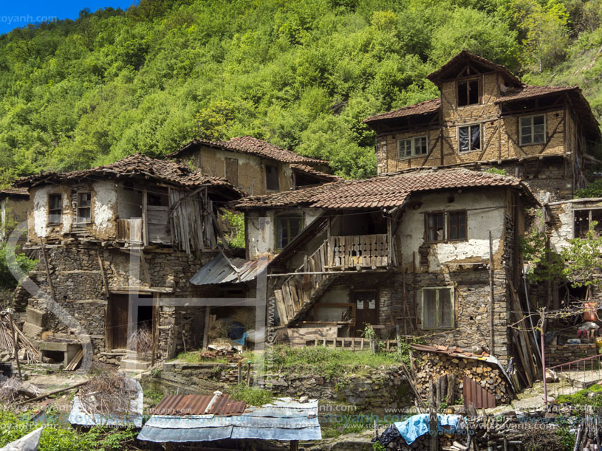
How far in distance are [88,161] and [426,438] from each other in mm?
44028

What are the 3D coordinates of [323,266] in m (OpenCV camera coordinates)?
(0.78, 1.46, 21.65)

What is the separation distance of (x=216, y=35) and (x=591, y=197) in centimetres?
5832

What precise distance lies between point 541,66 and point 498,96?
22.4 m

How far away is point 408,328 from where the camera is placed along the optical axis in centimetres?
2132

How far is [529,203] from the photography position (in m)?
24.0

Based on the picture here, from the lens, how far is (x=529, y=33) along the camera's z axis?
5059cm

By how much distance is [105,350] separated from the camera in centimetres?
2302

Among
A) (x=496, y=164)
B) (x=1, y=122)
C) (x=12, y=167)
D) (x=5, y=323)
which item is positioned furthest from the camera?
(x=1, y=122)

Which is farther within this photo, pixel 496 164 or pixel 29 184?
pixel 496 164

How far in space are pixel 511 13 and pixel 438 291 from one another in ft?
126

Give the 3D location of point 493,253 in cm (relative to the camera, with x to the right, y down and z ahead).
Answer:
(640, 94, 2048)

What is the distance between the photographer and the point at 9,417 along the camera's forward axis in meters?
12.6

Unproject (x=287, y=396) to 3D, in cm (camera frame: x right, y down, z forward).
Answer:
(-42, 537, 1928)

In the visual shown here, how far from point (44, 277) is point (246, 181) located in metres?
11.1

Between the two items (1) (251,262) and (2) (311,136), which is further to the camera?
(2) (311,136)

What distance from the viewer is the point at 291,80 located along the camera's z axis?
5068 centimetres

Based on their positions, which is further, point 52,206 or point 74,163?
point 74,163

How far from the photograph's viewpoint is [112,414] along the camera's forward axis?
1704 cm

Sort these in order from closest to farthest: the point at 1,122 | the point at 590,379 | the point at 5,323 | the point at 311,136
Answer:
the point at 590,379 < the point at 5,323 < the point at 311,136 < the point at 1,122

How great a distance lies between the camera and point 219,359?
21.0 metres

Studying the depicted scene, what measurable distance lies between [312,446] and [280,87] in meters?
38.0

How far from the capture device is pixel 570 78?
44.0 metres
